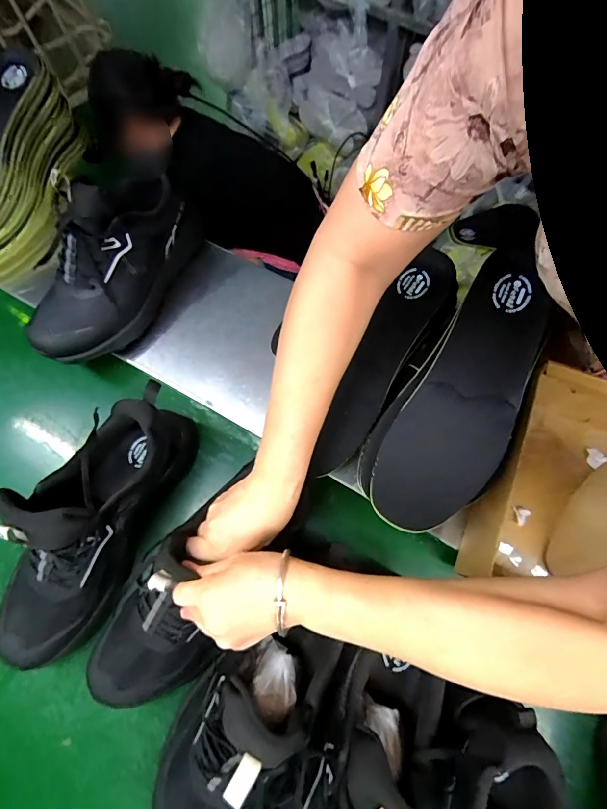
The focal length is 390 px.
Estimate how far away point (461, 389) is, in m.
0.369
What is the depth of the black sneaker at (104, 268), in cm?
52.7
